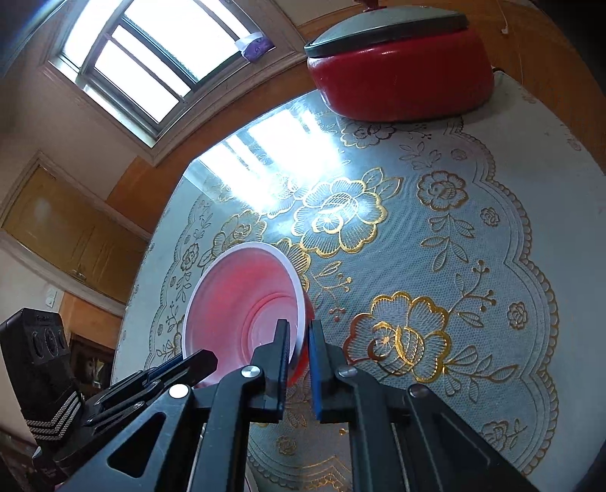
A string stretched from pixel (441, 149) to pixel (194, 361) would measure 32 cm.
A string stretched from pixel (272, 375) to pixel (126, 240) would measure 286 cm.
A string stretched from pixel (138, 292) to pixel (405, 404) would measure 60 cm.
